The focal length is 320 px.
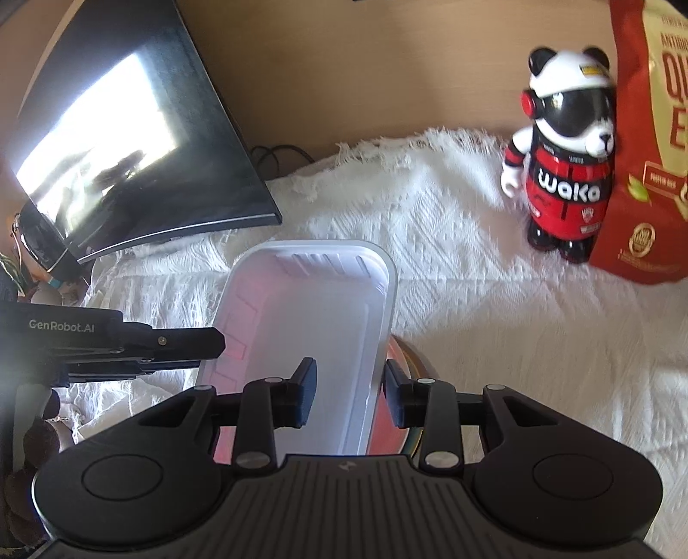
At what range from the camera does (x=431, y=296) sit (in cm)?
35.7

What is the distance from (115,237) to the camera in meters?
0.540

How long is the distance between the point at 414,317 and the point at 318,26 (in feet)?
1.186

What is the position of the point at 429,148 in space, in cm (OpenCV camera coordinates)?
(10.3, -17.4, 36.5)

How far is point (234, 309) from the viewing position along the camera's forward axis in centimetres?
18.5

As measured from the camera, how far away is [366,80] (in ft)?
1.096

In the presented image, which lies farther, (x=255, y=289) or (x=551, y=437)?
(x=255, y=289)

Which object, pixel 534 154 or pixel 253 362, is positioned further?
pixel 534 154

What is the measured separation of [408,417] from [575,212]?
0.912ft

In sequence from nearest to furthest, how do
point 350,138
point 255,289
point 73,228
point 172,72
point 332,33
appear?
point 255,289 → point 172,72 → point 332,33 → point 350,138 → point 73,228

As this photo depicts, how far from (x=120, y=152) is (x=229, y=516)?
1.673 ft

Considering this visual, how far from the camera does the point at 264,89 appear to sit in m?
0.375

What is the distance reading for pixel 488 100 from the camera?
307 millimetres

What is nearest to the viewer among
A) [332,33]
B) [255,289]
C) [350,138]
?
[255,289]

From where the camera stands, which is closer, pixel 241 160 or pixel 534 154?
pixel 534 154

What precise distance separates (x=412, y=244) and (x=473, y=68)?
0.754 ft

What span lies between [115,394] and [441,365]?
1.629ft

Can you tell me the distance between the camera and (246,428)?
0.066 m

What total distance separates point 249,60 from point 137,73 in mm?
151

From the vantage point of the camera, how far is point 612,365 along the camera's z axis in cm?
23.6

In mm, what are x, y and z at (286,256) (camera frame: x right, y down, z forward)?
(-37, -20, 197)

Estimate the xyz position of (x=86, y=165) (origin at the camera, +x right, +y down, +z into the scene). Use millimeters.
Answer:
(-455, -217, 394)

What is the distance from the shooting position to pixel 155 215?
1.482ft
